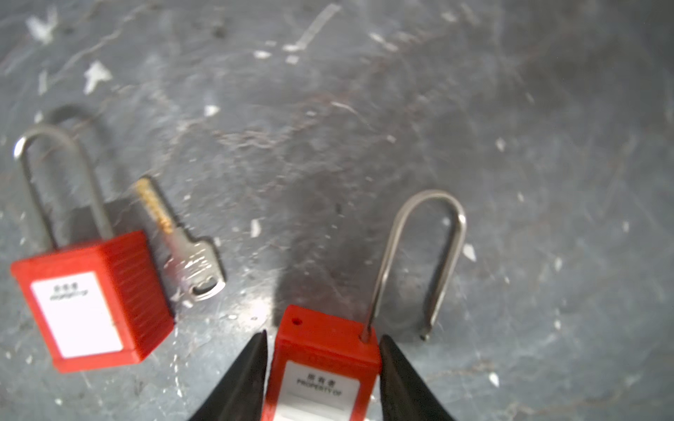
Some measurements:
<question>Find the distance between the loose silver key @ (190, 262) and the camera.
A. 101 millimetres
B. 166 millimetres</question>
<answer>A.</answer>
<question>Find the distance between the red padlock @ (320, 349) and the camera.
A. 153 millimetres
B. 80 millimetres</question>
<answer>B.</answer>
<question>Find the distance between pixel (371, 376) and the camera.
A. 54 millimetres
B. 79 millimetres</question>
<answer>B.</answer>
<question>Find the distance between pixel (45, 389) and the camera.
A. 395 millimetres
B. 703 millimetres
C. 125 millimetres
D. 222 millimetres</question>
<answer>C.</answer>
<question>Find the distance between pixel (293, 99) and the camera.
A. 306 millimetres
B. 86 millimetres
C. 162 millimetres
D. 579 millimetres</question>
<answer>B.</answer>
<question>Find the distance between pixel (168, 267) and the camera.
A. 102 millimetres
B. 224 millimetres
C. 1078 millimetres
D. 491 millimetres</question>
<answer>A.</answer>
